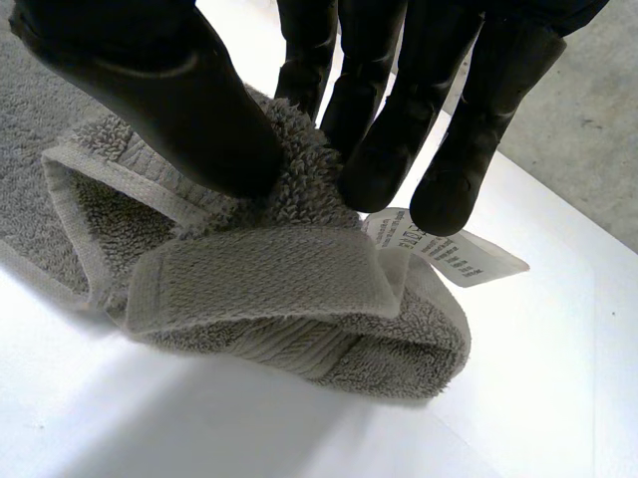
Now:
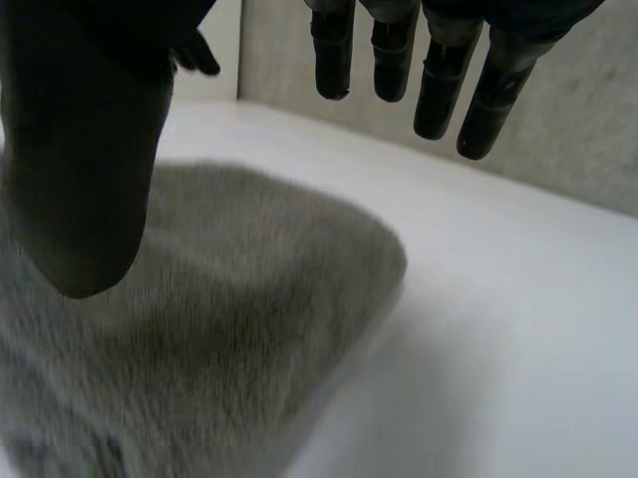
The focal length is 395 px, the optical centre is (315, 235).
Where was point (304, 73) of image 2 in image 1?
out of view
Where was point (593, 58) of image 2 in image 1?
out of view
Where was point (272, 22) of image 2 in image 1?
out of view
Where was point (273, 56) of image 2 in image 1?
out of view
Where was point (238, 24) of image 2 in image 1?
out of view
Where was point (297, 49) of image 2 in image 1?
out of view
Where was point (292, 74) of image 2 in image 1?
out of view
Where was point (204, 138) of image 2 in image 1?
out of view
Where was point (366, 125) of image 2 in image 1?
out of view
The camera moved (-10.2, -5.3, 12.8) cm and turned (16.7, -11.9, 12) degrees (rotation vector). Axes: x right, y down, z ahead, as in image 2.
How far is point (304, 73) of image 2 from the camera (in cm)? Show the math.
Same point in image 1: out of view, so can't triangulate
Depth ≈ 80.6 cm
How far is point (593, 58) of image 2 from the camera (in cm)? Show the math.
Same point in image 1: out of view, so can't triangulate
Depth ≈ 51.2 cm
